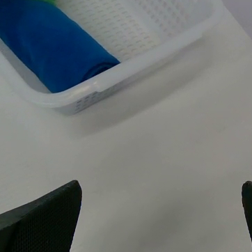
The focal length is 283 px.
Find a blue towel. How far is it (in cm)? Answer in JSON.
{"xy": [47, 44], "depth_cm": 32.3}
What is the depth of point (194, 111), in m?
0.41
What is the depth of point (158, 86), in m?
0.41
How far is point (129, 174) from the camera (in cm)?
35.4
